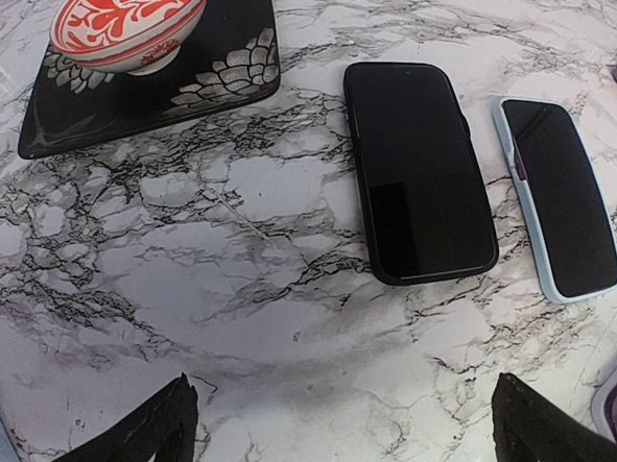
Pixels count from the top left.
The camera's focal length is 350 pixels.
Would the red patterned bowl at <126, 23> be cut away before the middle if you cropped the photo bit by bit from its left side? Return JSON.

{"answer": "yes"}

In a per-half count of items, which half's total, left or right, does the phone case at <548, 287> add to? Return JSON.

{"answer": "right"}

